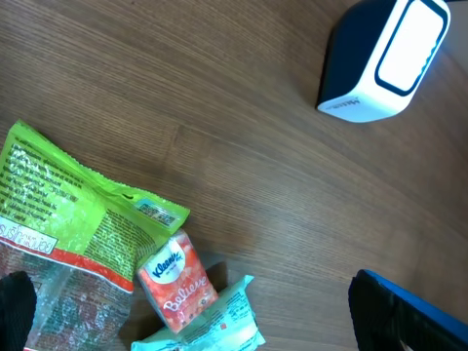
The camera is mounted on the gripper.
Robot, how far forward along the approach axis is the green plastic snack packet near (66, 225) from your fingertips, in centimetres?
10.2
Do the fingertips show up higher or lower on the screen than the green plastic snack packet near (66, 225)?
lower
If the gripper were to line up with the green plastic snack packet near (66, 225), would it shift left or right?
left
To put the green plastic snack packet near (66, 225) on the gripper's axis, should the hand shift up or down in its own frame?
down
